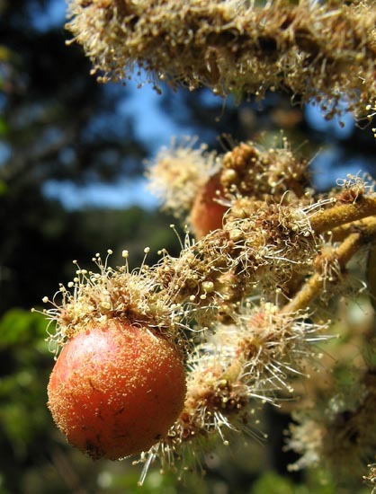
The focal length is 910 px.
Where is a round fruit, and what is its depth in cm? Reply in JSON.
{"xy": [116, 389], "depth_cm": 7.7}
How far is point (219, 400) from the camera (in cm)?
9.3
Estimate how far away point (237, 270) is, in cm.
8.5
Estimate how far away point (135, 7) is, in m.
0.076
